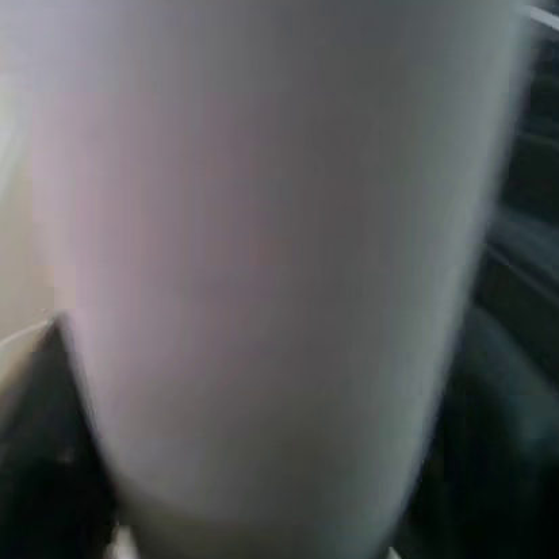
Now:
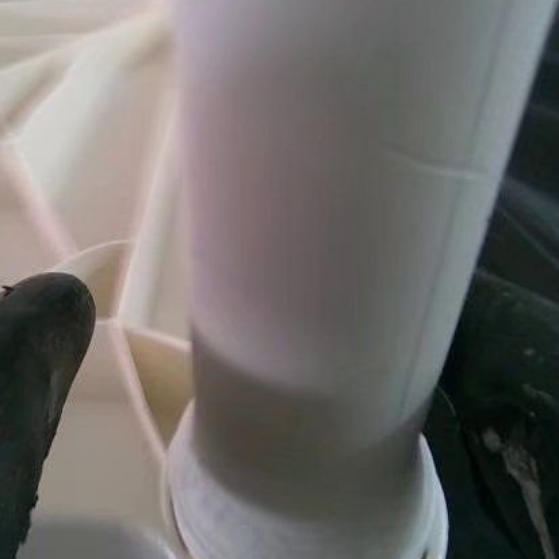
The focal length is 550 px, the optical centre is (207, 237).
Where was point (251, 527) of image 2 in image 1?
out of view
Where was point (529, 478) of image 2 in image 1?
out of view
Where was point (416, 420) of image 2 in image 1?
on the gripper
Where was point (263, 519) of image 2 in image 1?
out of view
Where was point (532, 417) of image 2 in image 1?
moved
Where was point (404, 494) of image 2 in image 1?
out of view
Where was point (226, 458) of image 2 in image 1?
out of view
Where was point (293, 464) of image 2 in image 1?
out of view
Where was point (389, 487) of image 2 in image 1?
out of view
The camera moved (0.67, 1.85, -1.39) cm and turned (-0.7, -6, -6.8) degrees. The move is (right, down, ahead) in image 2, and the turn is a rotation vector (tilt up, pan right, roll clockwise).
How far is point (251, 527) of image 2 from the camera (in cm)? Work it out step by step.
Same point in image 1: out of view, so can't triangulate
Depth ≈ 7.5 cm
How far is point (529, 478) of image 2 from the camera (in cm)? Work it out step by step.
Same point in image 1: out of view, so can't triangulate
Depth ≈ 6.3 cm
